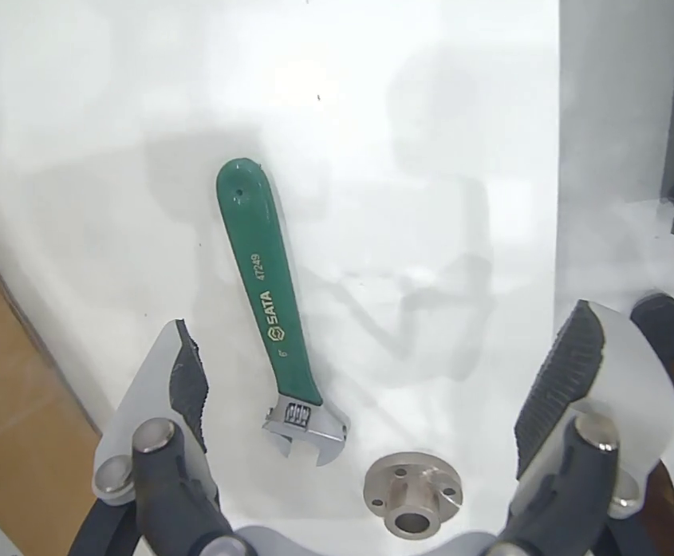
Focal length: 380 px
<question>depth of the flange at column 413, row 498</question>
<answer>~18.6 cm</answer>
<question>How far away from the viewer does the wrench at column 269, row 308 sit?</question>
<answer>~16.6 cm</answer>
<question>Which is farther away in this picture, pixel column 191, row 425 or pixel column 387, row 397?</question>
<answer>pixel column 387, row 397</answer>
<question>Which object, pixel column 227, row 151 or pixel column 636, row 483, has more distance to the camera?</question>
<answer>pixel column 227, row 151</answer>
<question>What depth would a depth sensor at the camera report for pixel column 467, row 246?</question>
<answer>~14.6 cm</answer>
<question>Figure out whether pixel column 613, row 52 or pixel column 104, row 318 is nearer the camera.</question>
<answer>pixel column 104, row 318</answer>
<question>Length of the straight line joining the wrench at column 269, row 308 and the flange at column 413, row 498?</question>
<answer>~12.3 cm</answer>
